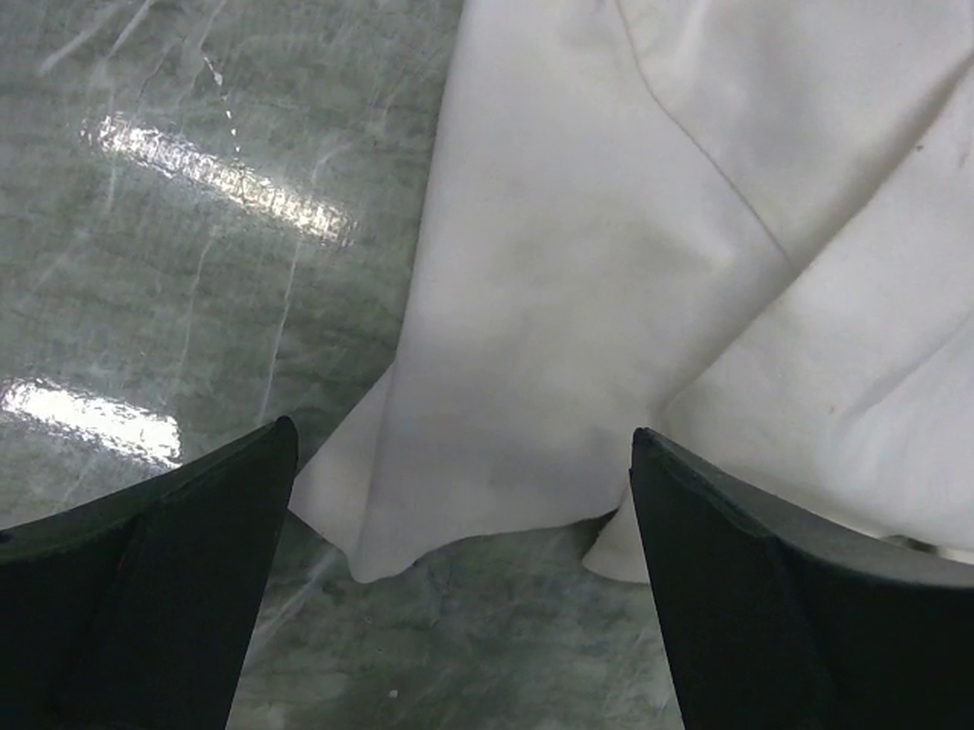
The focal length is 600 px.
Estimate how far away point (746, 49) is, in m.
0.158
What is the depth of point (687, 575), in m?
0.107
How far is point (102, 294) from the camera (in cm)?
14.9
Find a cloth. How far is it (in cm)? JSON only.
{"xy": [658, 219], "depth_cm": 16.6}
